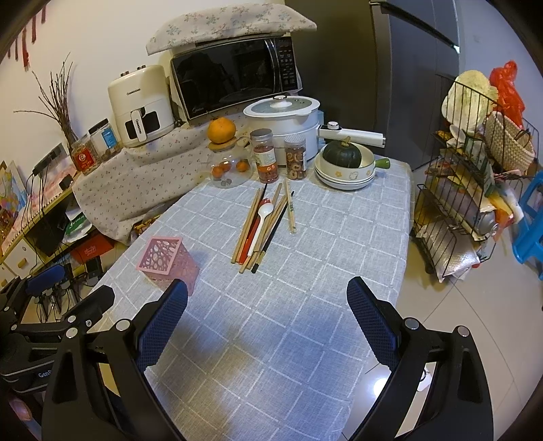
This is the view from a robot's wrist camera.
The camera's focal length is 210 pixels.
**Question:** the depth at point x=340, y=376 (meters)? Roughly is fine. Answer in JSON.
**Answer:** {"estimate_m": 0.24}

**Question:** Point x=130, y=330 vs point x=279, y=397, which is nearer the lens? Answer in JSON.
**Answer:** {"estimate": "point x=130, y=330"}

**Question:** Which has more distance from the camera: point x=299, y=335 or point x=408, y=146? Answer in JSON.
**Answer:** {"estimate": "point x=408, y=146"}

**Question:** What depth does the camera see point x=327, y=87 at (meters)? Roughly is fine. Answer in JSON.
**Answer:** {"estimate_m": 0.78}

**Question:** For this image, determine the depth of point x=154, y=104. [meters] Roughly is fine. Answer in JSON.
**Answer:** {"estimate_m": 0.58}

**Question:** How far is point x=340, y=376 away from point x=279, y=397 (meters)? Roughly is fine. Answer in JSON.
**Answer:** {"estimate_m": 0.10}

